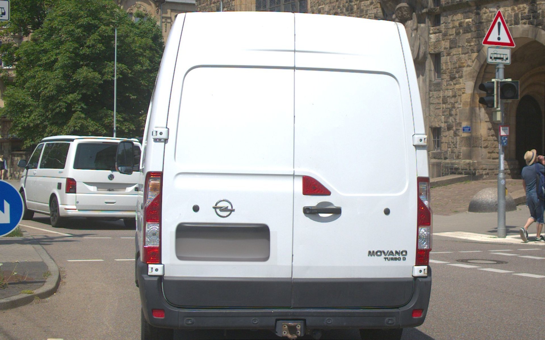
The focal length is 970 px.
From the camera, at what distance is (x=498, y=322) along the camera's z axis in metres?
9.20

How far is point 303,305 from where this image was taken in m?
6.25

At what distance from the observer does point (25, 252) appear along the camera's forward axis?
46.6ft

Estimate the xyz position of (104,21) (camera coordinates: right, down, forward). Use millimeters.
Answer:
(-8999, -7832, 52809)

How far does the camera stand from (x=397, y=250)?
20.9ft

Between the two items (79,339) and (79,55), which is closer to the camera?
(79,339)

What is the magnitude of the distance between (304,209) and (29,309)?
427cm

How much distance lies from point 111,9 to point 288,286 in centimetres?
4851

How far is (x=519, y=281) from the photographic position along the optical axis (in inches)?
490

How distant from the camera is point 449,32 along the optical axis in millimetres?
35269

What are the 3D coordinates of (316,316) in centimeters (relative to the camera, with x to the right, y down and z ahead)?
(29, 95, 620)

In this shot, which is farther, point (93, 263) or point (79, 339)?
point (93, 263)

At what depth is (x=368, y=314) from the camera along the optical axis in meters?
6.45

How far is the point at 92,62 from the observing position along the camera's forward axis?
53.0m

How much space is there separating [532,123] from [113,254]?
2525cm

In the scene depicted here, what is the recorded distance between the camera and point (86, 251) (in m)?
14.7

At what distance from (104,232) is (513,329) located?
11810mm

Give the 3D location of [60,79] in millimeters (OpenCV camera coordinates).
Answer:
(-11294, -4634, 52223)

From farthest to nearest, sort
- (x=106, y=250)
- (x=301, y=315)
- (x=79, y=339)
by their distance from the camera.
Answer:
(x=106, y=250)
(x=79, y=339)
(x=301, y=315)

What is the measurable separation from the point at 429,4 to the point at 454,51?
241cm

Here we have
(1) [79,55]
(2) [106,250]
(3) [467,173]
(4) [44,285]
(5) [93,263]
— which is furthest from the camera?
(1) [79,55]

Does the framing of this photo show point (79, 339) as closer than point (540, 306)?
Yes

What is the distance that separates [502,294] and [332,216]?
541 cm
